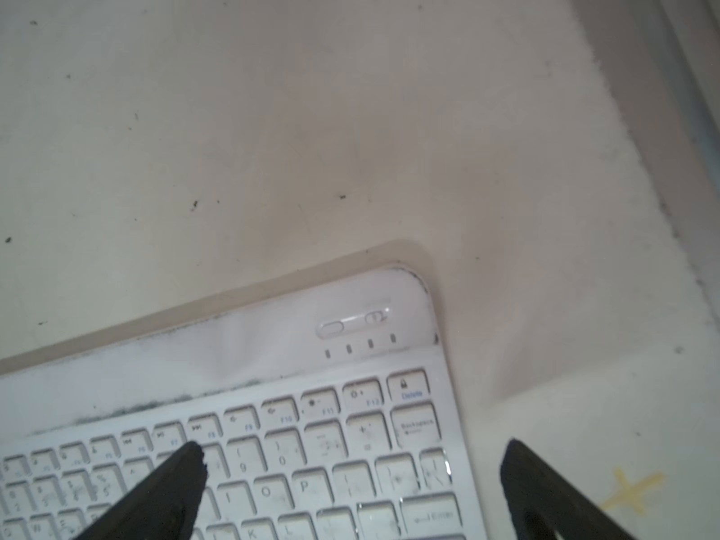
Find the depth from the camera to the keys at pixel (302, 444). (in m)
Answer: 0.130 m
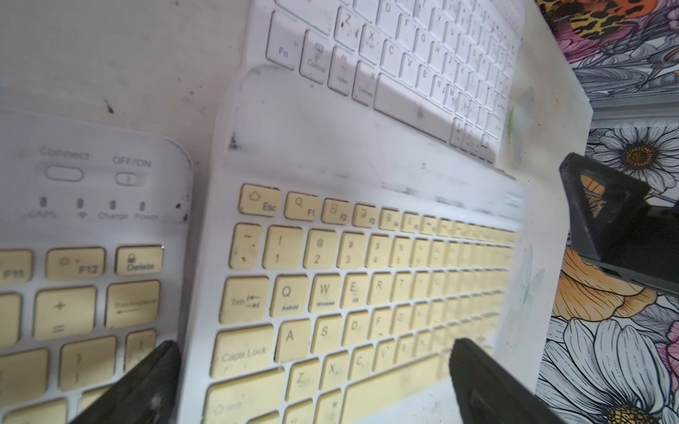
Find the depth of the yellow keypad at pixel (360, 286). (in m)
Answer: 0.128 m
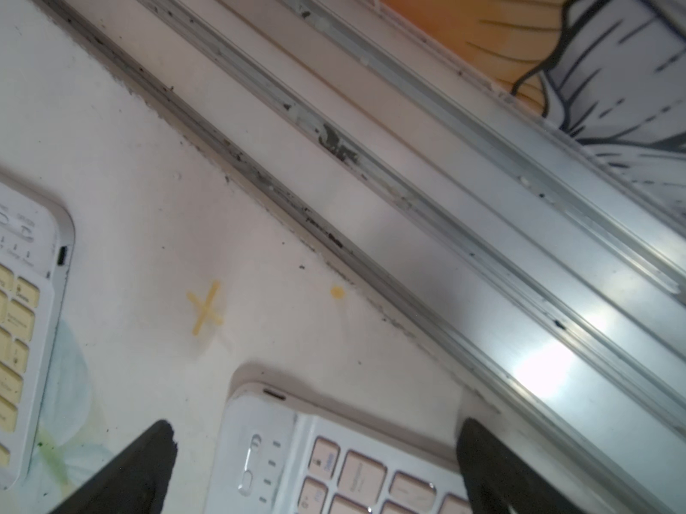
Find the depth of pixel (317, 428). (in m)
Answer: 0.108 m
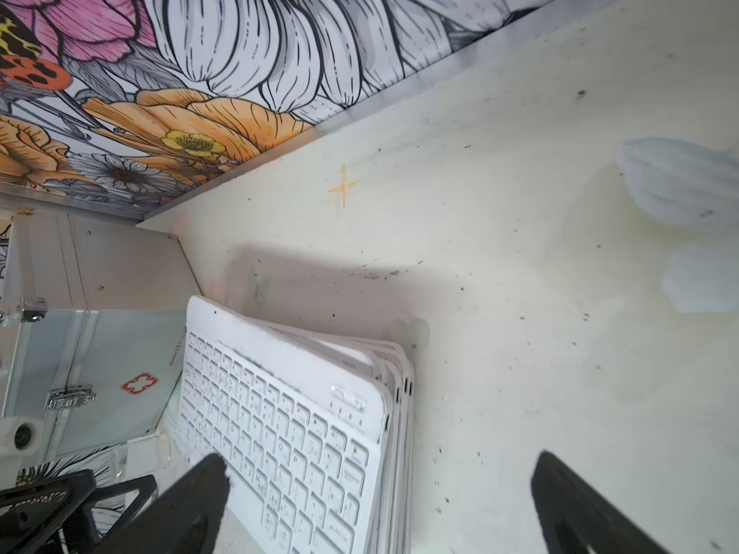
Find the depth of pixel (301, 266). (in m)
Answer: 0.305 m
